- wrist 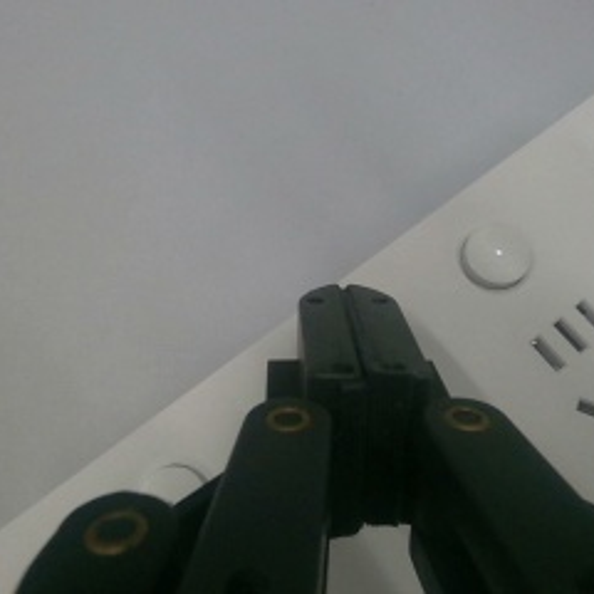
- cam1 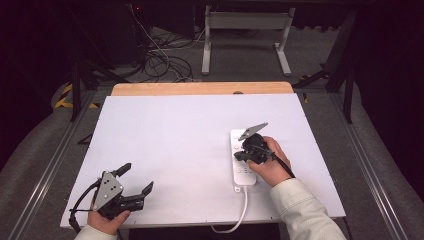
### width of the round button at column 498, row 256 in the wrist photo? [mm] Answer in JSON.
{"value_mm": 15}

